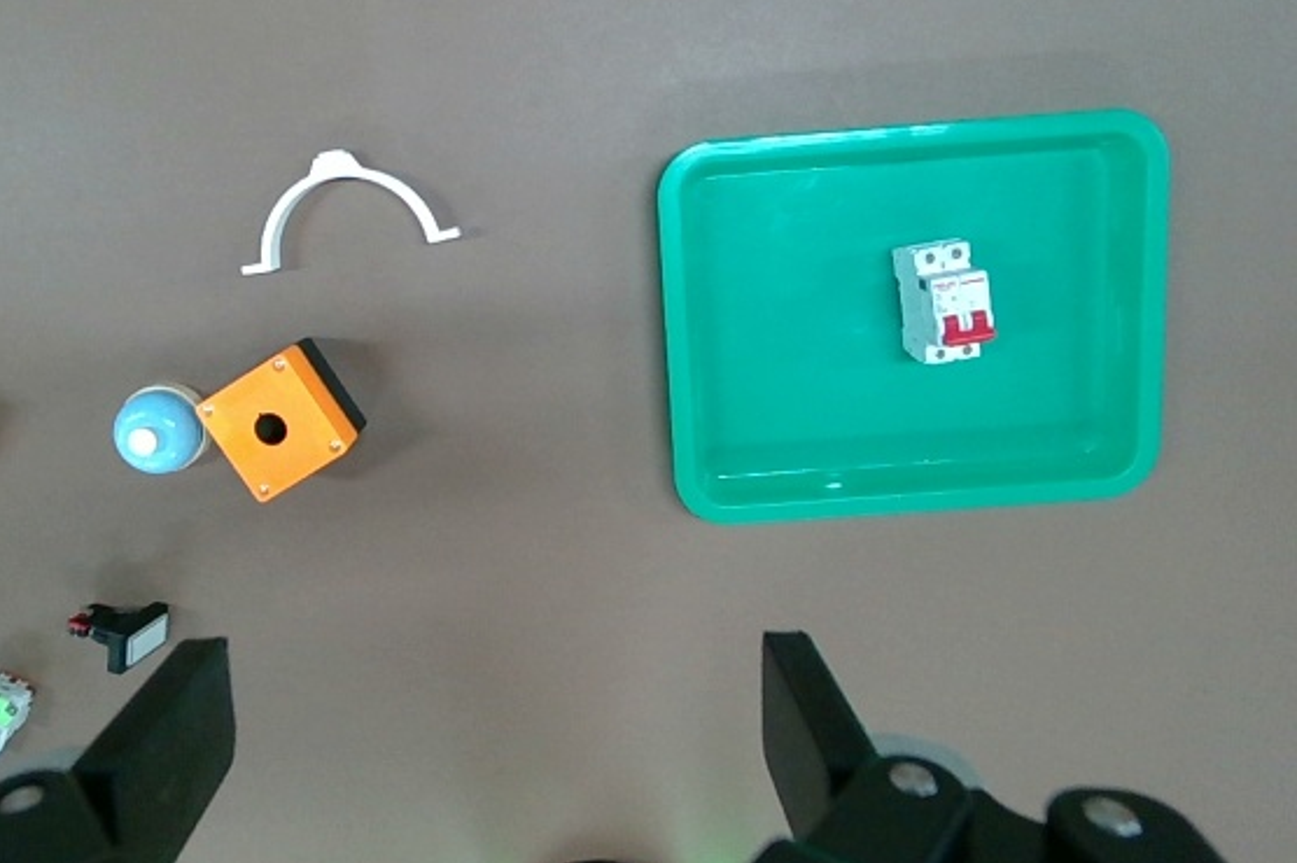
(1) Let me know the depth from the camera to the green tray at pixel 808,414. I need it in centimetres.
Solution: Depth: 64.6 centimetres.
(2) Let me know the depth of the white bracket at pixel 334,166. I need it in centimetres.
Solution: Depth: 61.4 centimetres.
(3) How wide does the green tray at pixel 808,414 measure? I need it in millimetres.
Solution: Around 332 millimetres, I'd say.
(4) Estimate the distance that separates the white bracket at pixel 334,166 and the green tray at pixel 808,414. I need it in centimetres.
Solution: approx 37.4 centimetres
